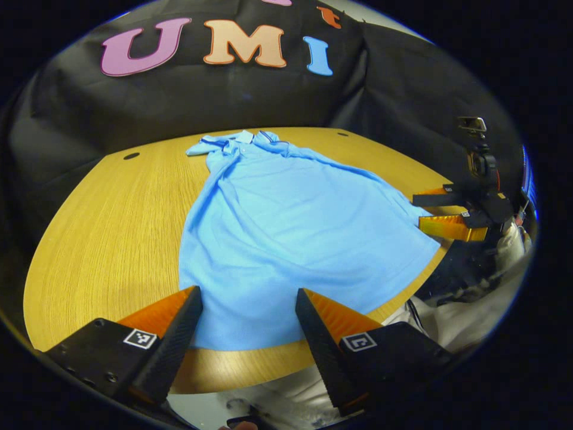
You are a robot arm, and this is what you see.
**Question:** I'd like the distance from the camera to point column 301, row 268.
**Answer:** 0.169 metres

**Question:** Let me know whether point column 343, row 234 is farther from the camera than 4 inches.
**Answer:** Yes

